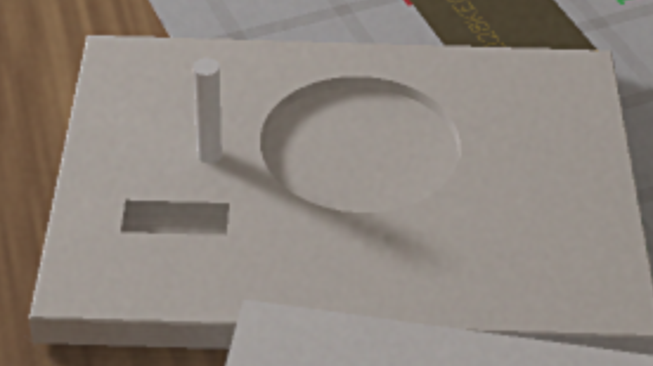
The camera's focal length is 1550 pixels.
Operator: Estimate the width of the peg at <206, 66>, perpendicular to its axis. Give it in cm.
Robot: 0.6 centimetres
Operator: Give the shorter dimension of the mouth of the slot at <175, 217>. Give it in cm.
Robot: 1.0 centimetres
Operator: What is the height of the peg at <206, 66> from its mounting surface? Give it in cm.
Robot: 2.7 centimetres
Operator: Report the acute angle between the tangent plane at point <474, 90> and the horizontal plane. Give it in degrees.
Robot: 0 deg
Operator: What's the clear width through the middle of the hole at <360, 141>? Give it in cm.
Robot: 4.8 centimetres
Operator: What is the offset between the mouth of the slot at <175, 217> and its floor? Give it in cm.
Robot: 0.5 centimetres
